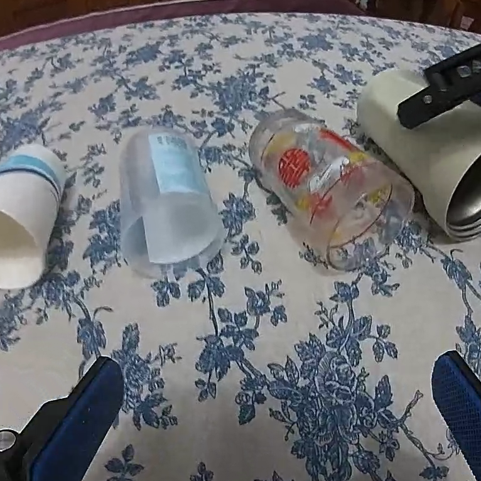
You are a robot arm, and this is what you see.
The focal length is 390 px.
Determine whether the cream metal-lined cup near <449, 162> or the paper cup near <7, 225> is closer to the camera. Of the paper cup near <7, 225> and the cream metal-lined cup near <449, 162>, the one nearer the lens is the paper cup.
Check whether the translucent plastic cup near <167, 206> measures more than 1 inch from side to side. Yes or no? Yes.
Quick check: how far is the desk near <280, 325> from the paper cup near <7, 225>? The desk and the paper cup near <7, 225> are 6.6 inches apart.
